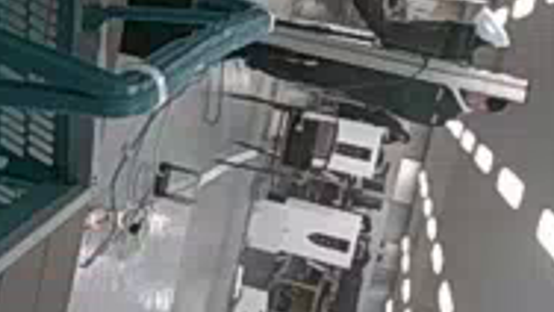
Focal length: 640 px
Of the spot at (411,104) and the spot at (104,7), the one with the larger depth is the spot at (411,104).
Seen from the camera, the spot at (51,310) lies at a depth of 79 centimetres.
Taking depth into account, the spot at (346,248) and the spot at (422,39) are 410 centimetres apart.
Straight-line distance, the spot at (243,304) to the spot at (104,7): 614 centimetres.
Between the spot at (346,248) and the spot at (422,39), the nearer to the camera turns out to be the spot at (422,39).
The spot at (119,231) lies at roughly 305 centimetres from the camera.
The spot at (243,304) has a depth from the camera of 634 centimetres.
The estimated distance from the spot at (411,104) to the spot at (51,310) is 321 centimetres.
